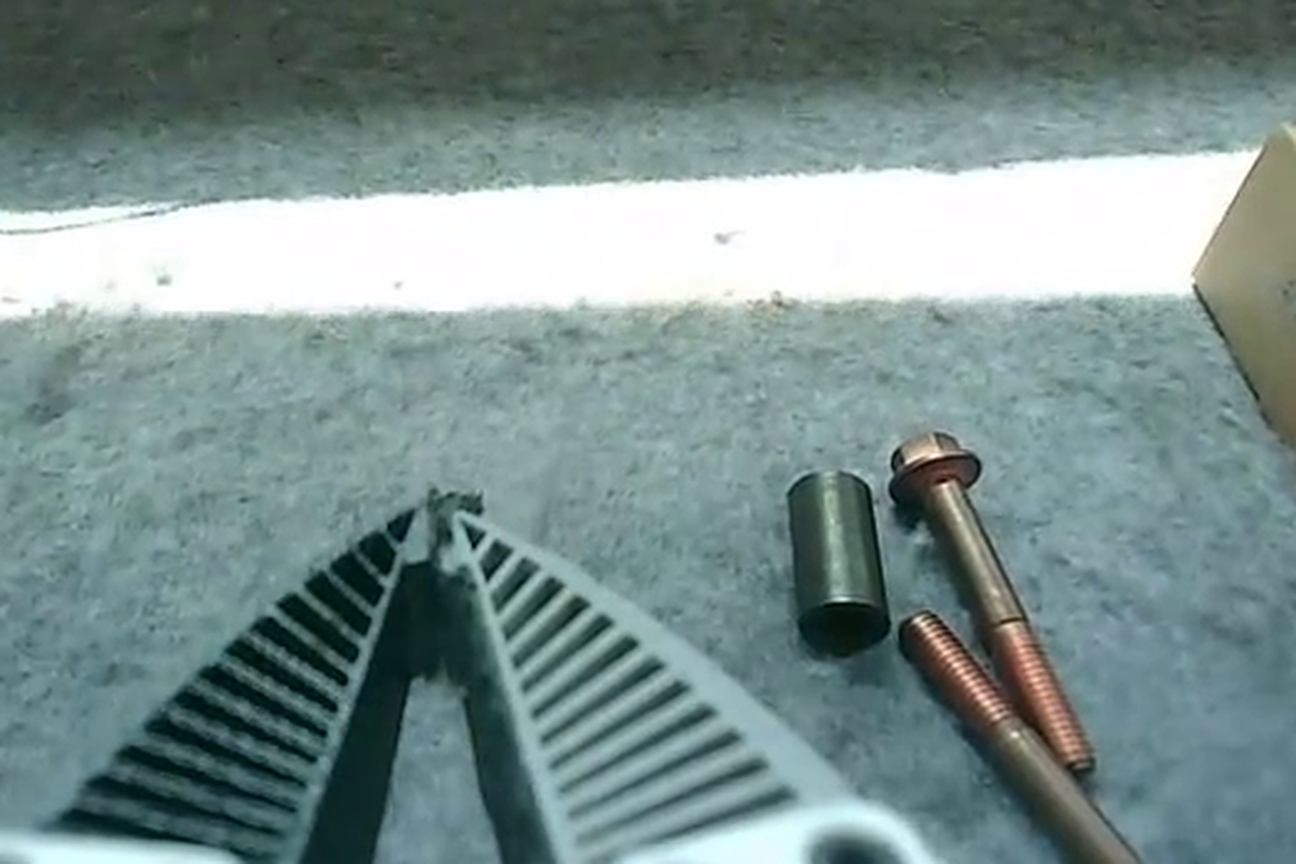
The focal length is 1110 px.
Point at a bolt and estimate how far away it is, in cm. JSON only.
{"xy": [931, 467], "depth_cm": 24.4}
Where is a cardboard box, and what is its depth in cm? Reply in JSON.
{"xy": [1242, 277], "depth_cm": 28.9}
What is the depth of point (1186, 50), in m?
0.408
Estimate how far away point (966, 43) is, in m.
0.408
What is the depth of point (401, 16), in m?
0.414
